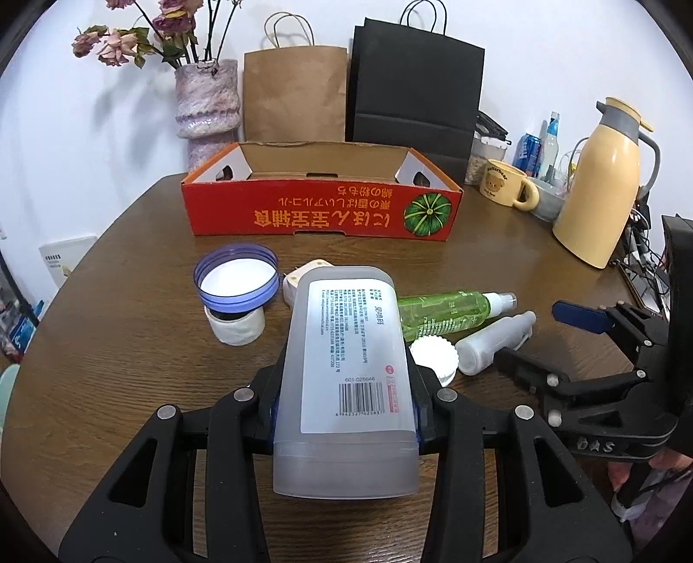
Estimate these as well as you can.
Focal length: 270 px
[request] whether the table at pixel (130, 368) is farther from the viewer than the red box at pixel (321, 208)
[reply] no
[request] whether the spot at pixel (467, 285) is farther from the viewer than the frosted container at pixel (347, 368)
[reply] yes
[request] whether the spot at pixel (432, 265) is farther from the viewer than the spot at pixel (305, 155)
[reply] no
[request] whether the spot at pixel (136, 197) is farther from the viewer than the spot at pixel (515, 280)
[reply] yes
